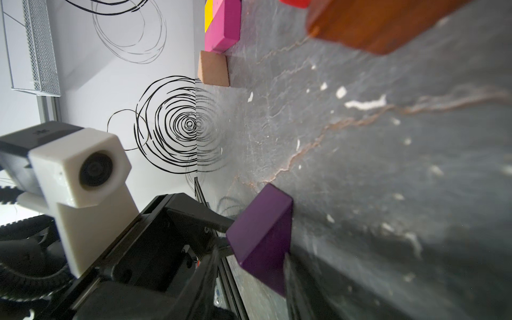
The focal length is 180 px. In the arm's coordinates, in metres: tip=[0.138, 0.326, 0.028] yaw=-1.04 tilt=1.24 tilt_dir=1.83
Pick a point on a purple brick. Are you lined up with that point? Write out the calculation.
Purple brick: pixel (258, 236)
Going straight down, the gripper lands at: (253, 261)
Gap right in the image ≈ 0.001 m
Gap up in the image ≈ 0.014 m
Image right, in the arm's axes = (cos(yaw), sin(yaw)) = (cos(-1.04), sin(-1.04)) = (0.506, -0.862)
Image up, in the arm's axes = (-sin(yaw), cos(yaw)) = (0.862, 0.506)
Move = gap right · image right + gap up · image up = 0.001 · (0.506, -0.862) + 0.014 · (0.862, 0.506) = (0.013, 0.006) m
New position = tip + move = (0.138, 0.326) + (0.013, 0.006) = (0.151, 0.332) m
Distance to move = √(0.013² + 0.006²) = 0.014 m
Lined up (within 0.02 m)? 0.014 < 0.02, so yes
